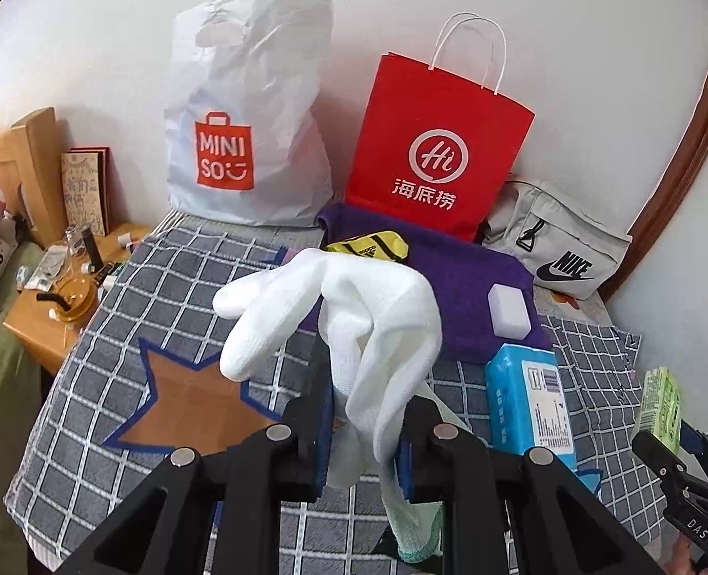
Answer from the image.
What's the range from the camera to pixel (396, 156)?
1: 76.2cm
2: 41.6cm
Answer: 2
Estimate depth: the white knit glove seen at (365, 326).
1: 8.5cm
2: 17.5cm
3: 4.1cm
Answer: 1
please estimate depth for the white Miniso bag seen at (247, 115)
1: 29.6cm
2: 52.5cm
Answer: 1
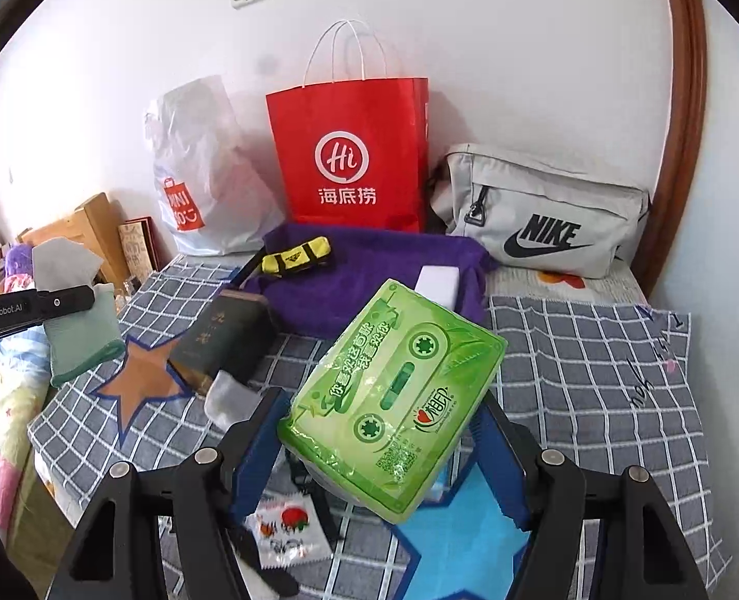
What's the range from the camera to the grey sock seen at (231, 398)?
1: 17.8cm
2: 11.8cm
3: 40.6cm
4: 26.9cm
Answer: 4
Estimate depth: pixel (436, 155).
1: 103.6cm
2: 25.5cm
3: 51.4cm
Answer: 3
please estimate depth for the dark box seen at (224, 335)
1: 31.3cm
2: 59.8cm
Answer: 1
